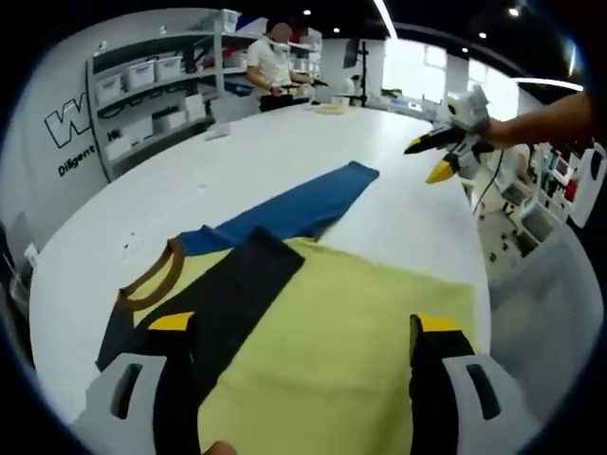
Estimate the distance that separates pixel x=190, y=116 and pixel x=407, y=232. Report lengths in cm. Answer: 238.0 cm
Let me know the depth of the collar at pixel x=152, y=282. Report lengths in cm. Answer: 21.1 cm
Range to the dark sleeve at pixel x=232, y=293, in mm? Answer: 212 mm
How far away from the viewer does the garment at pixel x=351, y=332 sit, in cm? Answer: 18.2 cm
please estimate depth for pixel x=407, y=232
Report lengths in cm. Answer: 29.6 cm
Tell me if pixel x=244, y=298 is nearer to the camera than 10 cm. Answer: no
